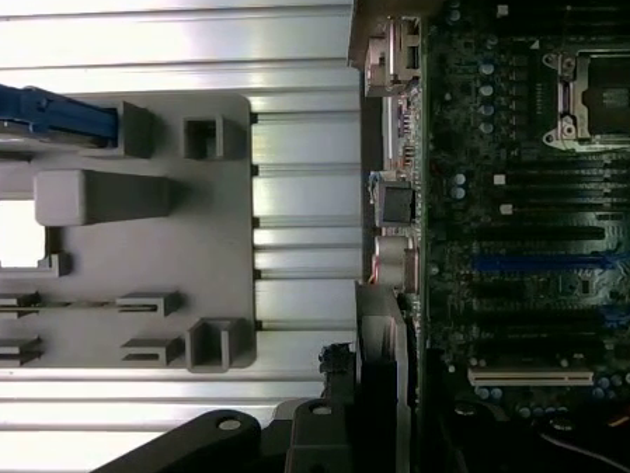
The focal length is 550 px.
Estimate the camera's range to the spot at pixel (611,37). Measure in mm. Around 367 millimetres.
does the spot at pixel (458,96) exceed 900 millimetres in distance from the camera
Answer yes or no. No.
the depth at the spot at pixel (407,379) (mm)? Around 125 millimetres.
